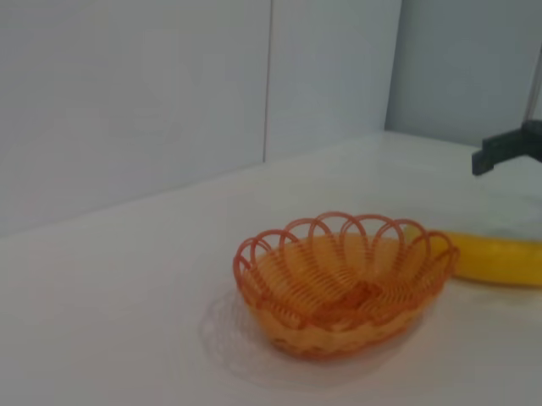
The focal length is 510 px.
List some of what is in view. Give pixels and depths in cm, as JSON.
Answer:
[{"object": "banana", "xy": [500, 258], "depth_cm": 42.0}, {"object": "basket", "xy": [339, 325], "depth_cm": 29.1}]

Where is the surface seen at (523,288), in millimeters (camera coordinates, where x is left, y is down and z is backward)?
(-208, 67, -420)

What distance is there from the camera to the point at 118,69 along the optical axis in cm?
49.4

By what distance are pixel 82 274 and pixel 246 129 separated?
1.056ft

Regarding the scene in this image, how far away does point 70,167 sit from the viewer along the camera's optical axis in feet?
1.601

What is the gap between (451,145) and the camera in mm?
886

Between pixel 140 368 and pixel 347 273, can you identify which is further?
pixel 347 273

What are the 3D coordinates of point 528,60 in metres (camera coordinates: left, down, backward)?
(-0.455, -0.251, -0.902)

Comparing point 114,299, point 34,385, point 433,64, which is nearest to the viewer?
point 34,385

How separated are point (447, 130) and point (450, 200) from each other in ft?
1.397

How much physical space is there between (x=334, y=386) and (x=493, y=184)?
47.9 centimetres

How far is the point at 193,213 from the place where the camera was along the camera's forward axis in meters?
0.534

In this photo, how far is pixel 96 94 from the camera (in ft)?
1.590

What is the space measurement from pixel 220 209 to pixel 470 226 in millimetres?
261

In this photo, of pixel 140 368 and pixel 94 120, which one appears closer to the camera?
pixel 140 368

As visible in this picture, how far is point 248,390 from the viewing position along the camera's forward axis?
292mm

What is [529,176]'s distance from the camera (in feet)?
2.385

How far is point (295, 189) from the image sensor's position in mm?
619
